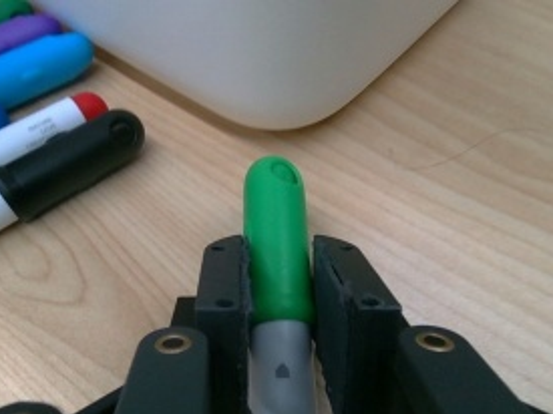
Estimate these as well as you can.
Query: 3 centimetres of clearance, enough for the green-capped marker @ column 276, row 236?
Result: yes
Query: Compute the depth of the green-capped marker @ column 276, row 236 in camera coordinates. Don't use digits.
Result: ten centimetres
